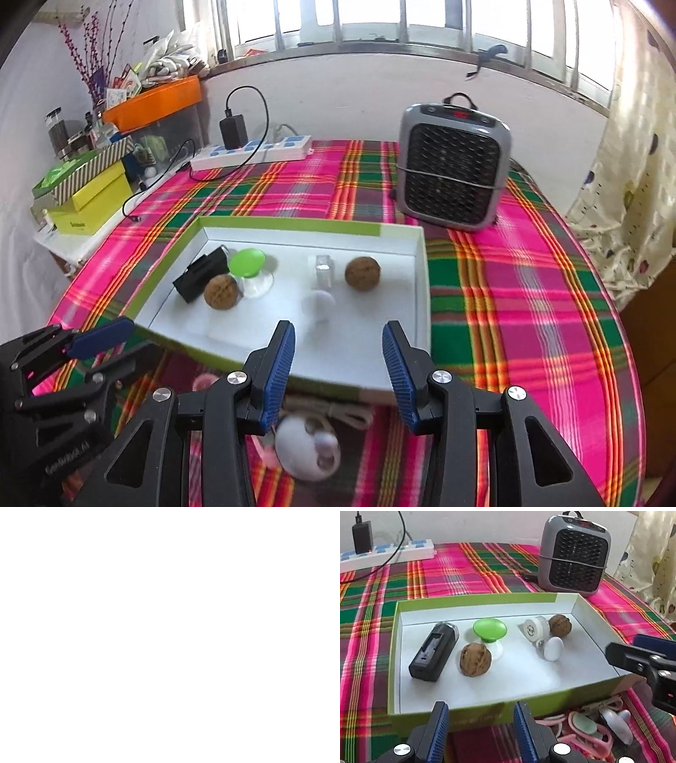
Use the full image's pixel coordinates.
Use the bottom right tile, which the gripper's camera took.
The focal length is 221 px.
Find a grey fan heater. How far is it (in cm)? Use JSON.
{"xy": [573, 554], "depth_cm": 29.4}
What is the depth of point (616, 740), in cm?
16.2
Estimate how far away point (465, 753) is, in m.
0.153
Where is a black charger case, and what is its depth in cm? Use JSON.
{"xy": [433, 654], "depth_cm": 19.2}
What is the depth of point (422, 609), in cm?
24.3
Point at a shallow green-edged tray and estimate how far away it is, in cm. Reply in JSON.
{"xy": [423, 712], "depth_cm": 13.5}
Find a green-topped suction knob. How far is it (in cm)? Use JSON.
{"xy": [489, 631], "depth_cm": 20.9}
